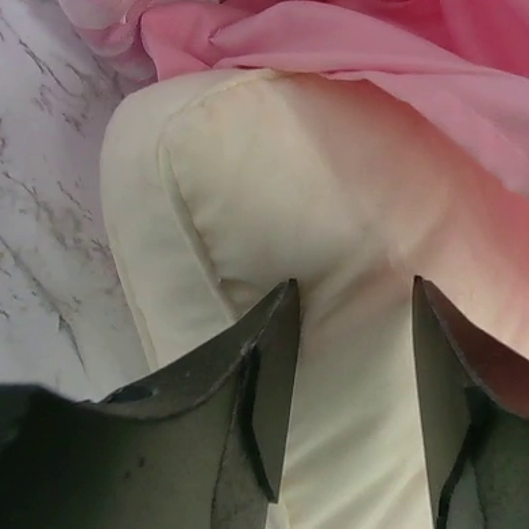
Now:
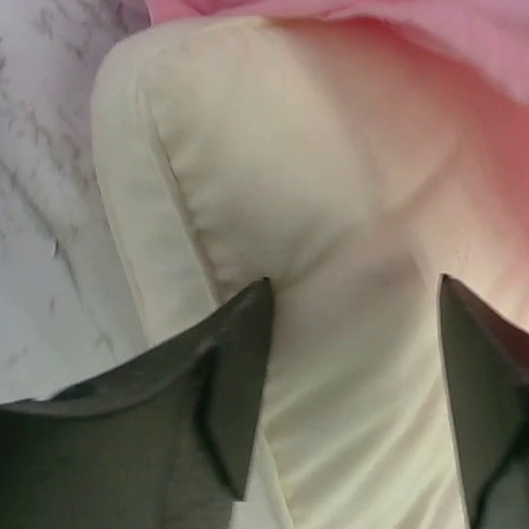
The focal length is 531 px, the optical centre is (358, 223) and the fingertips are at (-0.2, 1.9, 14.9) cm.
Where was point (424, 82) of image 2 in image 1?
[423, 141]
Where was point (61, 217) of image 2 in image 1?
[64, 291]
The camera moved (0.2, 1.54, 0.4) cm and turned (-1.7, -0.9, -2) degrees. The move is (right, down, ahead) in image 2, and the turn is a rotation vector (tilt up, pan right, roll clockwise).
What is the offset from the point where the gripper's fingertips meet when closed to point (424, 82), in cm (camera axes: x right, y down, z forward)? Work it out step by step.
In image 1: (423, 141)
Lens distortion: small
Without the rotation = (423, 141) rotated by (1.7, 0.9, 2) degrees = (435, 127)
Disparity in y = 127 − 82 = 45 px
Pixels from centre = 127 − 223 = -96 px
Depth = (focal length × move down − pixels from centre × move ahead) ÷ disparity = (531 × 1.54 − (-96) × 0.4) ÷ 45 = (817.74 − (-38.4)) ÷ 45 = 856.14 ÷ 45 = 19.0 cm
Right of the camera = (x − centre x) × depth ÷ focal length = (424 − 358) × 19.0 ÷ 531 = 2.4 cm
Down from the camera = (y − centre y) × depth ÷ focal length = (82 − 223) × 19.0 ÷ 531 = -5.0 cm
Offset = (right, down, depth) − fingertips = (2.4, -5.0, 19.0) − (-0.2, 1.9, 14.9) = (2.6, -6.9, 4.1) cm
Is that point where the fingertips would close? no
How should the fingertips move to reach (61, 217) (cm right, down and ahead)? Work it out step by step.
In image 1: (64, 291)
Lens distortion: small
Without the rotation = (64, 291) rotated by (1.7, 0.9, 2) degrees = (74, 265)
Disparity in y = 265 − 217 = 48 px
Pixels from centre = 265 − 223 = 42 px
Depth = (focal length × move down − pixels from centre × move ahead) ÷ disparity = (531 × 1.54 − 42 × 0.4) ÷ 48 = (817.74 − 16.8) ÷ 48 = 800.94 ÷ 48 = 16.7 cm
Right of the camera ≈ -9.5 cm
Down from the camera ≈ -0.2 cm
Offset = (right, down, depth) − fingertips = (-9.5, -0.2, 16.7) − (-0.2, 1.9, 14.9) = (-9.3, -2.1, 1.8) cm
Is that point where the fingertips would close? no
